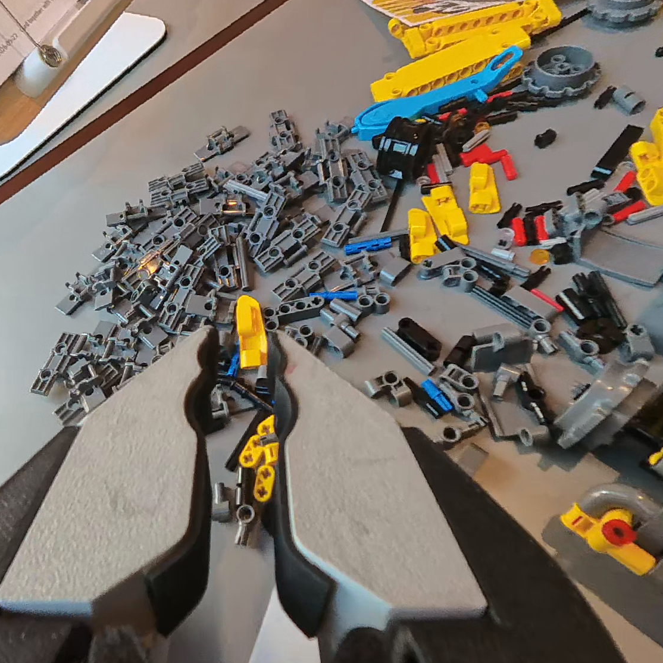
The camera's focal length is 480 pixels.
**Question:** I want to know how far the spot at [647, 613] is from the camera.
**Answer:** The depth is 17.3 centimeters.

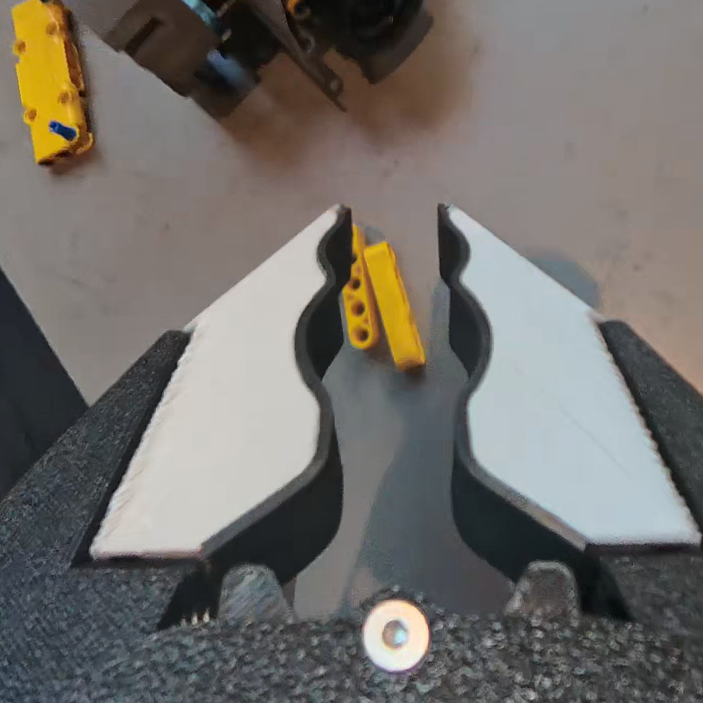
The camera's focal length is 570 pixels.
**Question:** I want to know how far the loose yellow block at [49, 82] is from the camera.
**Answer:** The depth is 22.2 centimeters.

